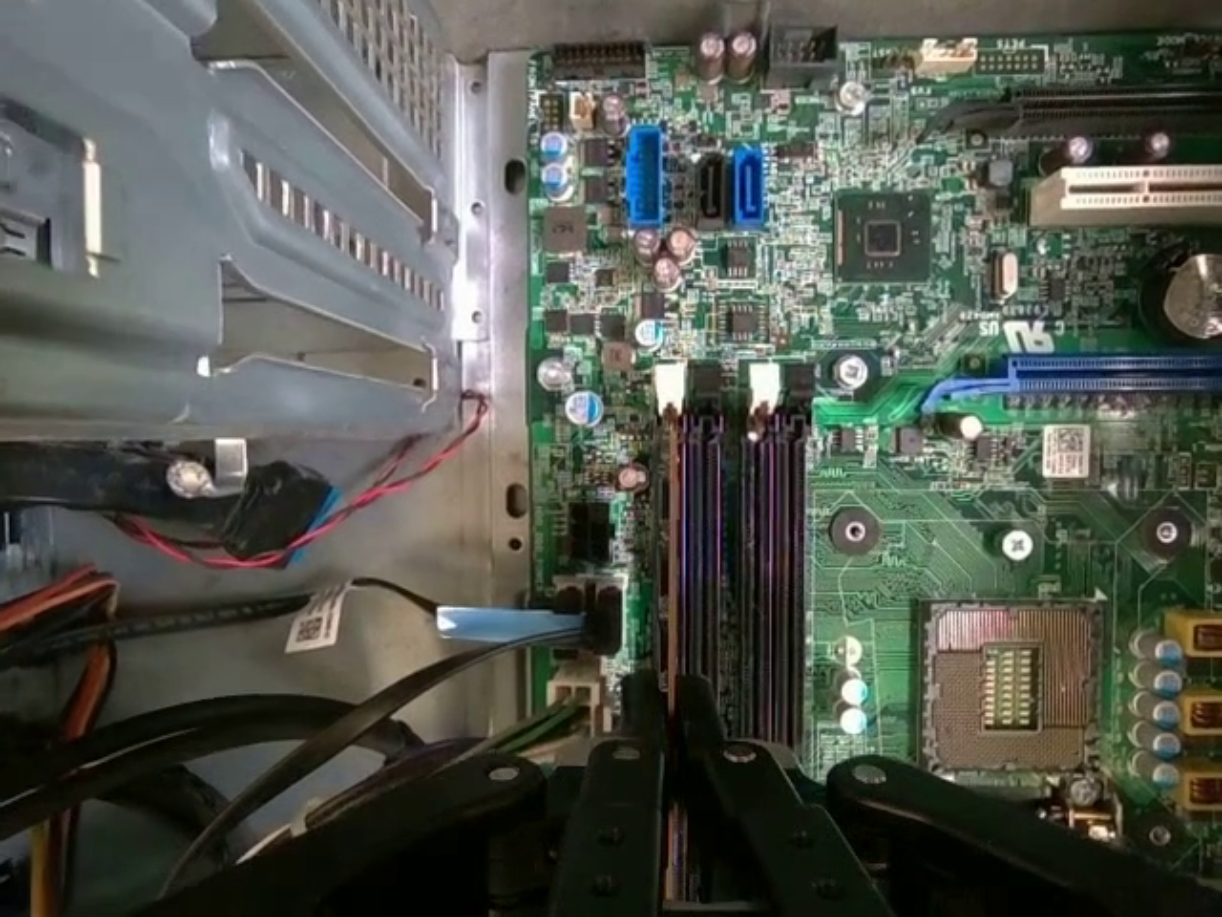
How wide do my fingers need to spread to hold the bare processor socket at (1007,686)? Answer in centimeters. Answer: 4 cm.
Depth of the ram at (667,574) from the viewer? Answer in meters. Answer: 0.18 m.
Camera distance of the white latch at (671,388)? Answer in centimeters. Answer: 17 cm.
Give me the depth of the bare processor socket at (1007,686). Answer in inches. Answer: 7 in.
